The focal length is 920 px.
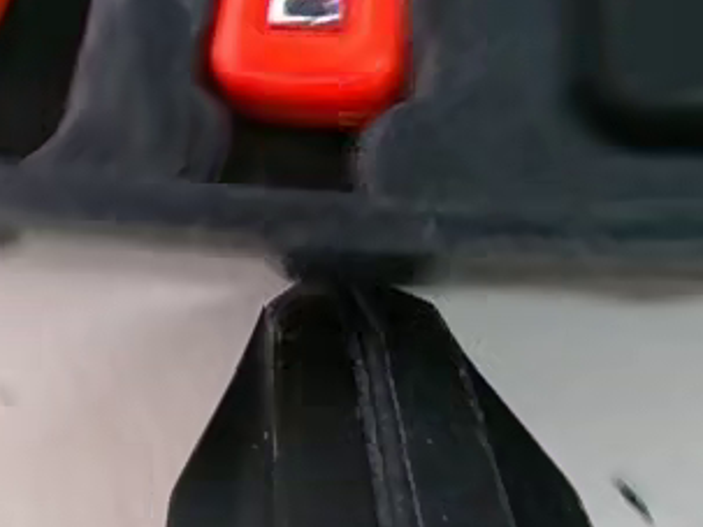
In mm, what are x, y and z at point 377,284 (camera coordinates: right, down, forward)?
(2, 2, 92)

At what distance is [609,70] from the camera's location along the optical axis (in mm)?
104

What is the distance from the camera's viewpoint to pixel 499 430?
72mm

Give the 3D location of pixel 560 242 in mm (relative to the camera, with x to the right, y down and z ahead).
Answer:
(15, -2, 70)

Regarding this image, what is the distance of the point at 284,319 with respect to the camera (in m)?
0.085

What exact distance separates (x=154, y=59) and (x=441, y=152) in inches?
1.33

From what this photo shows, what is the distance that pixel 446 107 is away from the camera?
0.100 metres

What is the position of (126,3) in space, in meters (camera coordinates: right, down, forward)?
(-0.026, -0.030, 0.103)

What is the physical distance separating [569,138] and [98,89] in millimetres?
52

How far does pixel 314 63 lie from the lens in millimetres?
103

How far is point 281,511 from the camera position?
6.1 cm

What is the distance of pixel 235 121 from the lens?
0.105m

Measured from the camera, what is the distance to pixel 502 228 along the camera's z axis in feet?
0.234

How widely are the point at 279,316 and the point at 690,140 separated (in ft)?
0.164

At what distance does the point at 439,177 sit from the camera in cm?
9.5

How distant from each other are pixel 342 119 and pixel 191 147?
0.018m
